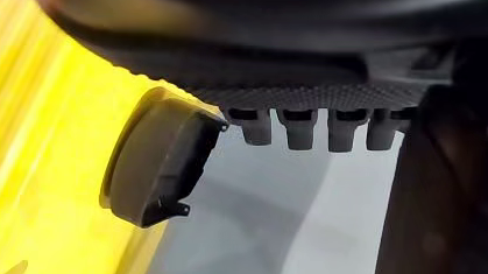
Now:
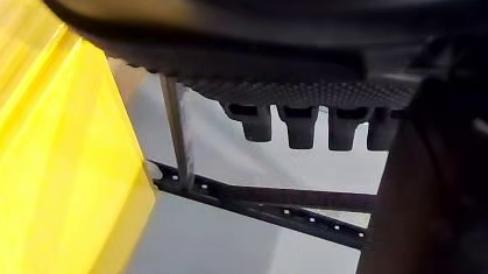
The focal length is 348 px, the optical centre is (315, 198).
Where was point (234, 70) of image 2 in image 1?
on the gripper
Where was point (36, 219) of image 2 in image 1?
hidden
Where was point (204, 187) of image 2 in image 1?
hidden
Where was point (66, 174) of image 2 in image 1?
out of view
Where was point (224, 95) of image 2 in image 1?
on the gripper
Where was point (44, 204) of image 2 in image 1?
hidden
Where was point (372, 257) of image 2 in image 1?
on the gripper
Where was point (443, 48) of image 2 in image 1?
on the gripper
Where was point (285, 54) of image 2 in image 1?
on the gripper
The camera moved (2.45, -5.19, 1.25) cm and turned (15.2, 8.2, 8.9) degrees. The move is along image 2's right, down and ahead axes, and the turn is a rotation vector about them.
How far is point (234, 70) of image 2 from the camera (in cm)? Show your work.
Match in image 1: it moves with the camera, so can't triangulate
Estimated depth ≈ 6.1 cm
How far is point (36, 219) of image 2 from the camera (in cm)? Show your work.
Match in image 1: hidden, so can't triangulate
Estimated depth ≈ 28.3 cm
